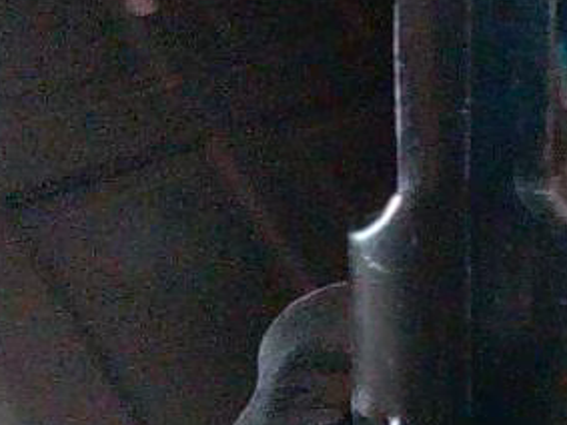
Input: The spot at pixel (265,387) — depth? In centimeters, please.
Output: 7.5 centimeters
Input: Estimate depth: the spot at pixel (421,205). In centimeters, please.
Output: 5.9 centimeters
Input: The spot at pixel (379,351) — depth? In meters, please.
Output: 0.061 meters
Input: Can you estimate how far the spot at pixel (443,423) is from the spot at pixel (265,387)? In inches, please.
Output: 0.8 inches
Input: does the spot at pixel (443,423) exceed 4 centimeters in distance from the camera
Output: yep
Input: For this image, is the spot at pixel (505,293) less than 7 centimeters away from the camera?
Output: yep
